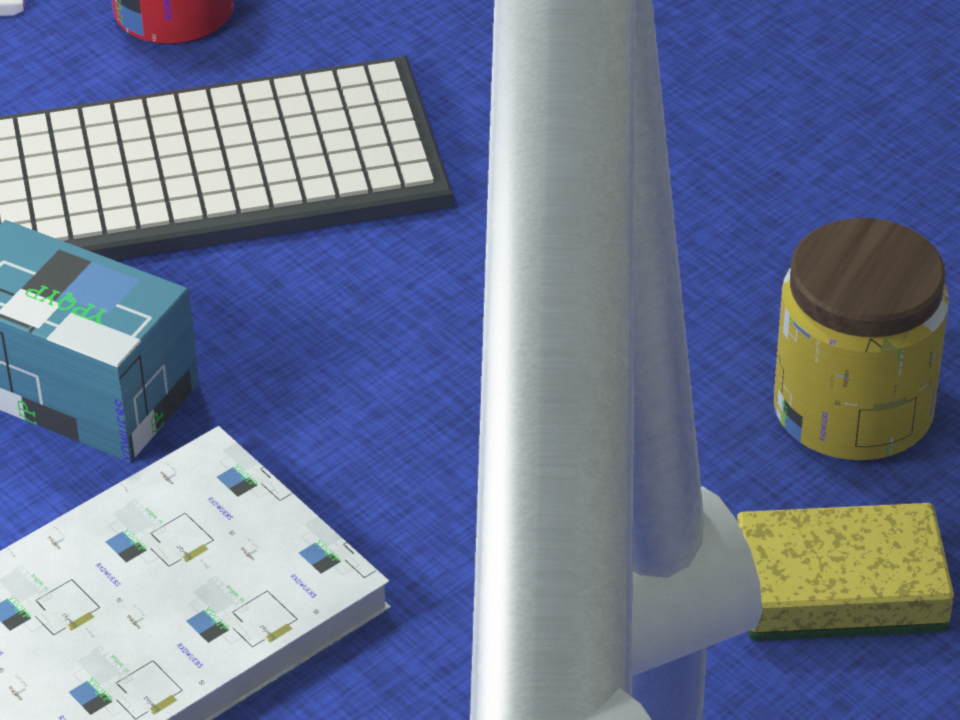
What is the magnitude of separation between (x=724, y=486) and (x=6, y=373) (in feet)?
1.249

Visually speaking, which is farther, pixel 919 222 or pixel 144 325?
pixel 919 222

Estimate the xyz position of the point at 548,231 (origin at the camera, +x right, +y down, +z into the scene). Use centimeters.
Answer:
(2.3, -4.3, 99.0)

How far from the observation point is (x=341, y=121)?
1.741 m

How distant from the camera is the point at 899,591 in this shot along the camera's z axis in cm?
145.9

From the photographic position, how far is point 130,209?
5.534 ft

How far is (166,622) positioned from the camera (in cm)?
146.0

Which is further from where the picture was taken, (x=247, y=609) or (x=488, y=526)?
(x=247, y=609)

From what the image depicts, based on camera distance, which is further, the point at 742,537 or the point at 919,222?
the point at 919,222

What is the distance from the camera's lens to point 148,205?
1.689 metres

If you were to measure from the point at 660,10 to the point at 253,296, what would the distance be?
0.349m

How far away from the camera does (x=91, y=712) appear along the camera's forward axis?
1420mm

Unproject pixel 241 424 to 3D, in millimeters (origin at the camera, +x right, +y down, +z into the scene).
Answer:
(-127, 34, 1586)

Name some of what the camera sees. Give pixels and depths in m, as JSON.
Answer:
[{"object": "sponge", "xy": [849, 571], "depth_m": 1.468}, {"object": "box", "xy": [90, 343], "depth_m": 1.529}]

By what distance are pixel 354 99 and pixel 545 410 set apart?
0.820m

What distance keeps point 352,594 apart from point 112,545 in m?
0.126

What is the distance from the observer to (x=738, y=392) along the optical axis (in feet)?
5.246

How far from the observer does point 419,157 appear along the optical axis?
1716 millimetres
